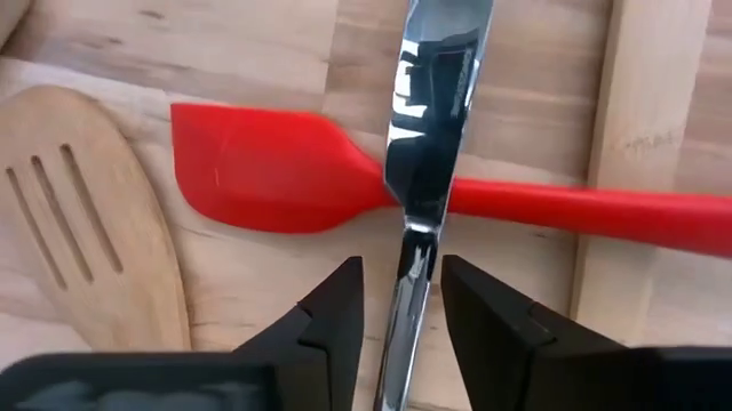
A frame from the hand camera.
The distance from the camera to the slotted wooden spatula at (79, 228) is 12.4 cm.
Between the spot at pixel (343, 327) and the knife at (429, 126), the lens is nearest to the spot at pixel (343, 327).
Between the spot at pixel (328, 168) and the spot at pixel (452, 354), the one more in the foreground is the spot at pixel (328, 168).
